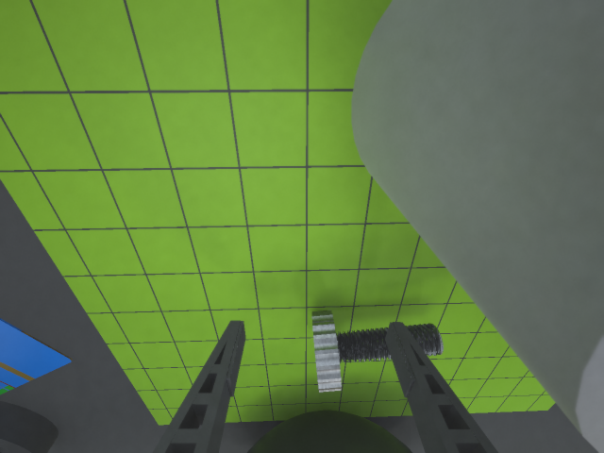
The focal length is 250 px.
What's the distance to the spot at pixel 358,240 from the camera position? (Unit: cm) Answer in a sentence.
Answer: The spot at pixel 358,240 lies at roughly 12.2 centimeters from the camera.
The spot at pixel 452,281 is it farther from camera than the spot at pixel 311,404?
Answer: no
The spot at pixel 311,404 to the bolt at pixel 359,346, how far? (Unit: cm) Answer in a sentence.
Answer: The direct distance between the spot at pixel 311,404 and the bolt at pixel 359,346 works out to 11.3 centimeters.
What's the z-distance of the bolt at pixel 359,346 from the camera? (Unit: cm) Answer in a sentence.
Answer: In camera coordinates, the bolt at pixel 359,346 has a depth of 12.8 centimeters.
Of the spot at pixel 225,238 and the spot at pixel 66,339, which sits deeper in the scene? Answer in a sentence.
Answer: Checking the spot at pixel 225,238 against the spot at pixel 66,339, the farther from the camera turns out to be the spot at pixel 66,339.
Could you estimate how far the spot at pixel 199,284 is from the camera? (Unit: cm) Answer in a sentence.
Answer: From where the picture was taken, the spot at pixel 199,284 is about 13.4 centimeters away.
How far off is the spot at pixel 317,327 from whoever took this picture? (Unit: cm) Answer in a sentence.
Answer: From where the picture was taken, the spot at pixel 317,327 is about 12.4 centimeters away.
